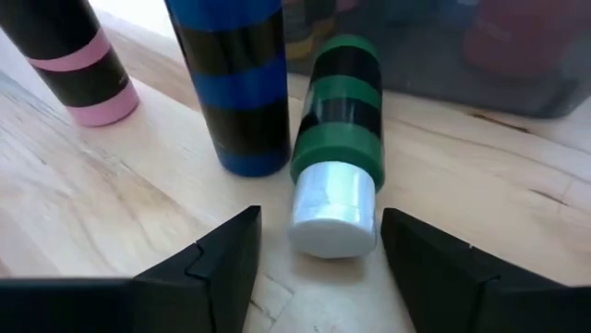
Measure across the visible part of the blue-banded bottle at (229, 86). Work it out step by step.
Real size ≈ 3.1 cm
Edge pixels: (195, 89), (287, 83)
Size in pixels = √((287 - 195)² + (89 - 83)²) = 92 px
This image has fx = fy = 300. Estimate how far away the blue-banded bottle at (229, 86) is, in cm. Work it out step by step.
Depth = focal length × real size / size in pixels = 300 × 3.1 / 92 = 10.1 cm
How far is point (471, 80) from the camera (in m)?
0.146
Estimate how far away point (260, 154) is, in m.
0.120
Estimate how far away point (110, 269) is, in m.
0.108
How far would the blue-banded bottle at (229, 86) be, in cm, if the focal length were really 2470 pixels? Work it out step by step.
Depth = focal length × real size / size in pixels = 2470 × 3.1 / 92 = 83.2 cm
